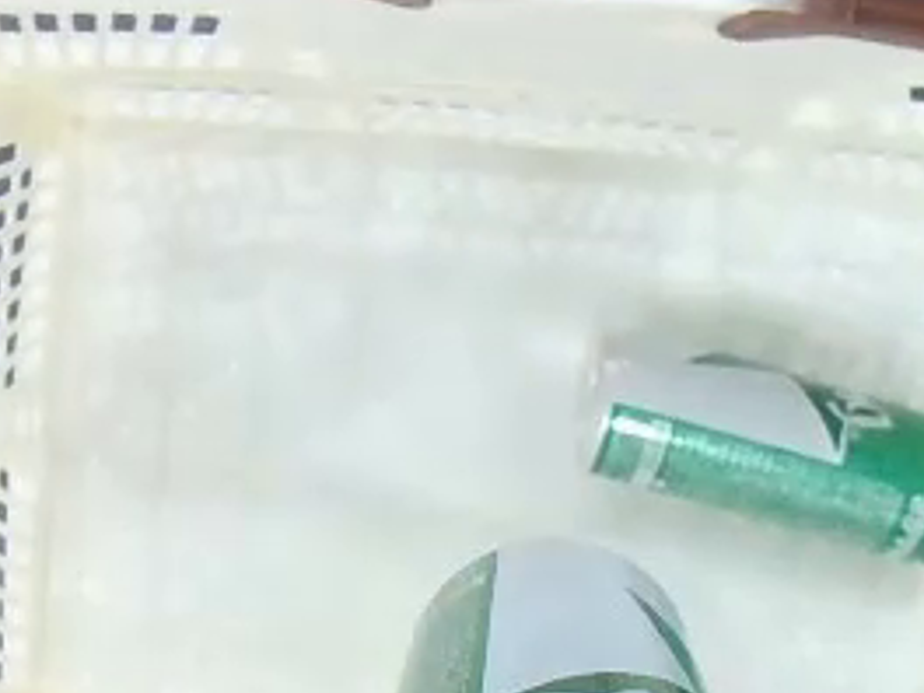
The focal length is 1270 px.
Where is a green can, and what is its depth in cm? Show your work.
Location: (729, 432)
Edge pixels: (760, 516), (799, 378)
Span in the image = √((799 − 760)² + (516 − 378)²) = 143 px
True span ≈ 4.8 cm
Distance from the camera = focal length × true span ÷ span in the image = 1270 × 4.8 ÷ 143 = 42.6 cm
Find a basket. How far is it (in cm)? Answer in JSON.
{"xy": [183, 264], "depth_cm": 45.8}
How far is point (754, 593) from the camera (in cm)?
46.4
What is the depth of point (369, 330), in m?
0.459
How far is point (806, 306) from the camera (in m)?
0.452
